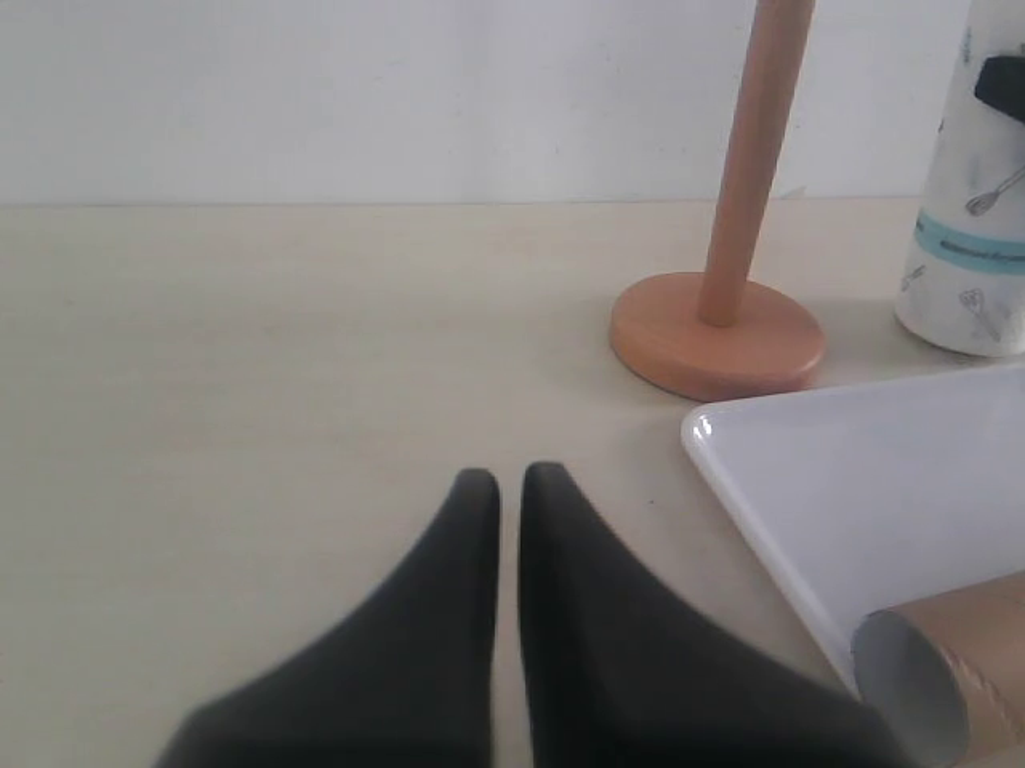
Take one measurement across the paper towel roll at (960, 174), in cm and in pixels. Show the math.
Actual size ≈ 17.5 cm
Opposite edges: (960, 50), (960, 351)
Apparent size = 351 − 50 = 301 px
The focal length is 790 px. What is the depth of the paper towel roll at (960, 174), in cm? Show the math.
Distance from the camera = focal length × actual size ÷ apparent size = 790 × 17.5 ÷ 301 = 45.9 cm
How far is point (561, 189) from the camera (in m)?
0.681
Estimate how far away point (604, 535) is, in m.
0.093
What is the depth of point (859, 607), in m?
0.327
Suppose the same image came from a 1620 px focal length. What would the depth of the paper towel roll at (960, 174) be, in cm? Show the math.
Distance from the camera = focal length × actual size ÷ apparent size = 1620 × 17.5 ÷ 301 = 94.2 cm
